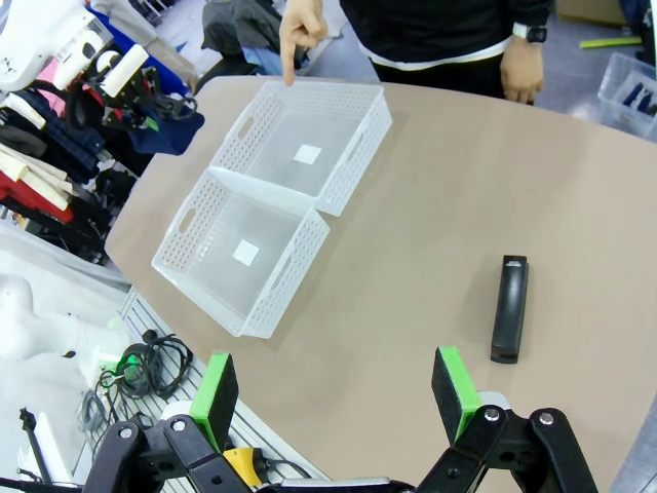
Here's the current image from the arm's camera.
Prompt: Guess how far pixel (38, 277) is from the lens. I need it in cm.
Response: 150.7cm

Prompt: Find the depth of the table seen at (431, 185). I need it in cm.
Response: 51.0cm

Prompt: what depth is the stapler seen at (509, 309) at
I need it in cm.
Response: 36.2cm

